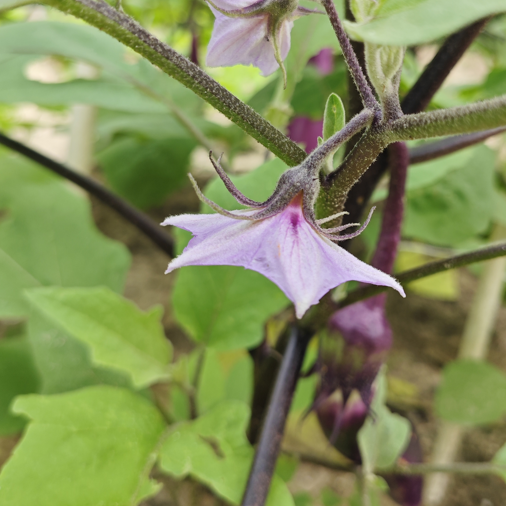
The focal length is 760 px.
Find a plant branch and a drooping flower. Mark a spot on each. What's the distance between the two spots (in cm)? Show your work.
Plant branch: pixel (178, 71), depth ≈ 16.0 cm
Drooping flower: pixel (275, 245), depth ≈ 15.1 cm
Difference across the image ≈ 4.1 cm
Depth difference = 16.0 - 15.1 = 0.9 cm
Distance = √(difference across the image² + depth difference²) = √(4.1² + 0.9²) = 4.2 cm
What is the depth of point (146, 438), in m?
0.223
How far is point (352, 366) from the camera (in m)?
0.210
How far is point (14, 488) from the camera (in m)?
0.196
